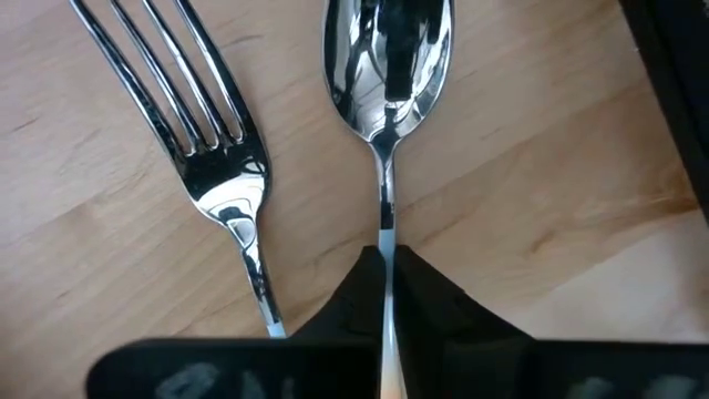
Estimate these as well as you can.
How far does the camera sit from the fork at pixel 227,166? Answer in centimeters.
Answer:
The fork at pixel 227,166 sits about 9.9 cm away.
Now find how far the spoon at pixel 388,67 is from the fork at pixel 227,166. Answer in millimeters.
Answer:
They're about 51 mm apart.
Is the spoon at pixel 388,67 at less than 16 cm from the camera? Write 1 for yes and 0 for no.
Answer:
1
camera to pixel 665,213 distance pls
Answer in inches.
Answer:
It's 4.3 in away.
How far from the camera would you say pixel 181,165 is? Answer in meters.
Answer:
That's 0.099 m.
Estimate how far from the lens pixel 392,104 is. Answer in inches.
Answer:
3.8 in, roughly.
